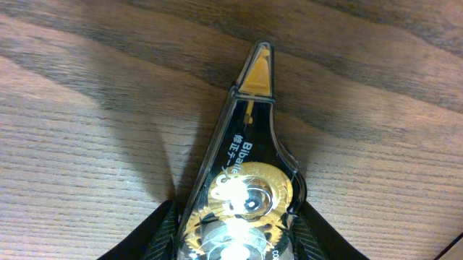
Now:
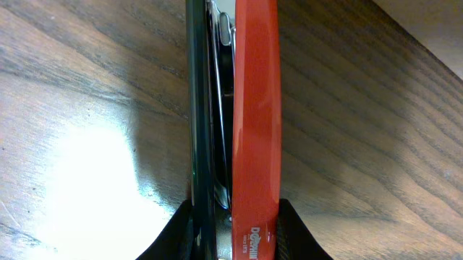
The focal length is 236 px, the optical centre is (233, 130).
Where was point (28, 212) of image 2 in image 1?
out of view
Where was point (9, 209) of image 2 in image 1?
out of view
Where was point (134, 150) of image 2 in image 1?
out of view
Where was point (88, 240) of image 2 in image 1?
out of view
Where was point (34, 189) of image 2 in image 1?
out of view
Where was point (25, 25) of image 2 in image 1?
out of view
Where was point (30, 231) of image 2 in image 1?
out of view
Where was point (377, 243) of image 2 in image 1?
out of view
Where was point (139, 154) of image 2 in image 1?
out of view
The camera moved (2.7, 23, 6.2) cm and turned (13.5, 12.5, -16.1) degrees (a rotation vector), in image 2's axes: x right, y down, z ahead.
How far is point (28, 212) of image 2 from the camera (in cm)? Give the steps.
In image 1: out of view, so can't triangulate
Estimated depth ~ 9.0 cm
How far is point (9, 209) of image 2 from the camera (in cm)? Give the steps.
In image 1: out of view, so can't triangulate
Estimated depth ~ 8.8 cm
